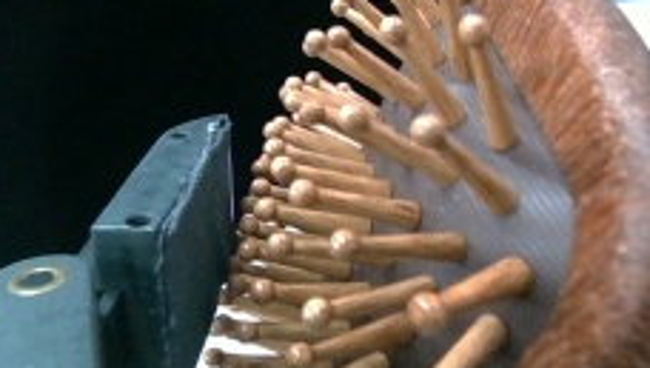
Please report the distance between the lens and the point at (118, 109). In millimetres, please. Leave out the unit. 1246
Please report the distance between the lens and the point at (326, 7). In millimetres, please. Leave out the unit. 1423
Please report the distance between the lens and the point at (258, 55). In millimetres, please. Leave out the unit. 1368
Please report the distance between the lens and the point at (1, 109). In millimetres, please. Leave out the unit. 1154
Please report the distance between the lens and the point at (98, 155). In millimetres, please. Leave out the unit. 1249
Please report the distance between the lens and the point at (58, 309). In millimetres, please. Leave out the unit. 70
